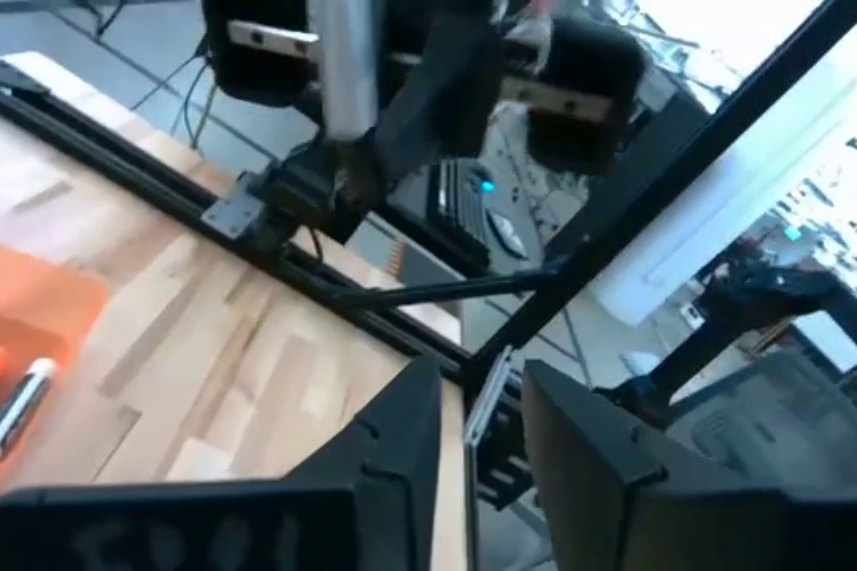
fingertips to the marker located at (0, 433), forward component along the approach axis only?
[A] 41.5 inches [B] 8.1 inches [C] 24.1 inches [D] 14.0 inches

[B]

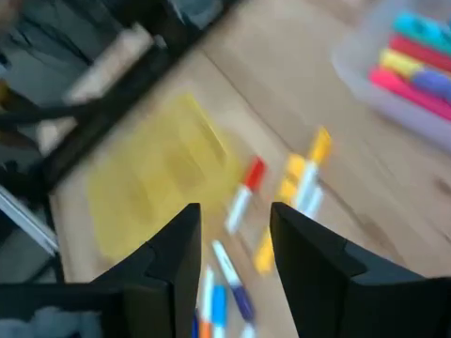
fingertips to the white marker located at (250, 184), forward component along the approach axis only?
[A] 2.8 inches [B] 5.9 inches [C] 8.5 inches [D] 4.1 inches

[C]

